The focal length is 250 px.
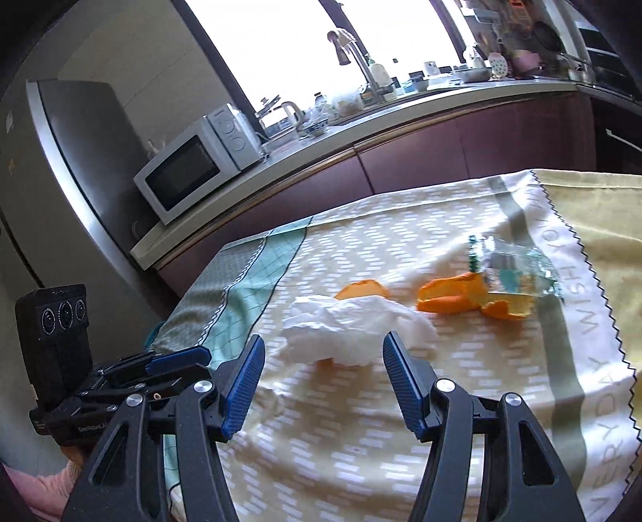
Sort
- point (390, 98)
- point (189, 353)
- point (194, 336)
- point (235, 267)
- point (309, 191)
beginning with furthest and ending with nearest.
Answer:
point (390, 98)
point (309, 191)
point (235, 267)
point (194, 336)
point (189, 353)

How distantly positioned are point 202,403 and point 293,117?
3.688 ft

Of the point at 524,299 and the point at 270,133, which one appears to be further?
the point at 270,133

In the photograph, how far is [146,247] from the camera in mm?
693

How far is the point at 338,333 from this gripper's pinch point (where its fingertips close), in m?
0.03

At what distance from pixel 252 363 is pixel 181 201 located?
34.57 inches

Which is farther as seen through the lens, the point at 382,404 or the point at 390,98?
the point at 390,98

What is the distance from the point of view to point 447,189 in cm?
28.4

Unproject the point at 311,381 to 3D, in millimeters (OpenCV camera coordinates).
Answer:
(-9, 82, 184)

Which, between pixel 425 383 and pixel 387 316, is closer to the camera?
pixel 425 383

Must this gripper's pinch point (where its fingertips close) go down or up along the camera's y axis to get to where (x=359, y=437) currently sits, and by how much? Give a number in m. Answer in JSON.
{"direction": "down", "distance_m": 0.066}

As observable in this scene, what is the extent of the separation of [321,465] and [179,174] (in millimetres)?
913

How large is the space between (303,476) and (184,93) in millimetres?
1372

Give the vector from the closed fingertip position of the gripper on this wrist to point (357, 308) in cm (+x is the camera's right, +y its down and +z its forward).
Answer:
(2.2, -1.6, 3.2)

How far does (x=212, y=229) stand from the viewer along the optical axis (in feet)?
2.11

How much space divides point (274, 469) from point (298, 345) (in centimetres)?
9.6

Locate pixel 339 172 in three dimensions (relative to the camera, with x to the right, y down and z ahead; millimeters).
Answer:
(45, -283, 618)

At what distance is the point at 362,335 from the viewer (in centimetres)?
15.6

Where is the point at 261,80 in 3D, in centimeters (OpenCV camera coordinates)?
(-31.1, -100.5, 92.4)

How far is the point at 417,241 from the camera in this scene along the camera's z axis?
0.816 feet

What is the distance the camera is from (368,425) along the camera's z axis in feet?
0.45

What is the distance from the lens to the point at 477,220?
0.23 meters

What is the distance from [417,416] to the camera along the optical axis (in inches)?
2.65

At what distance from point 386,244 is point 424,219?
60 mm

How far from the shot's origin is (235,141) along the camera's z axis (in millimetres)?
694

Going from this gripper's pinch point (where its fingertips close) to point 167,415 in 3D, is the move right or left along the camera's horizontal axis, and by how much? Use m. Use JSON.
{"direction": "left", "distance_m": 0.055}

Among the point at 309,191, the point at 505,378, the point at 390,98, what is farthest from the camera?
the point at 390,98
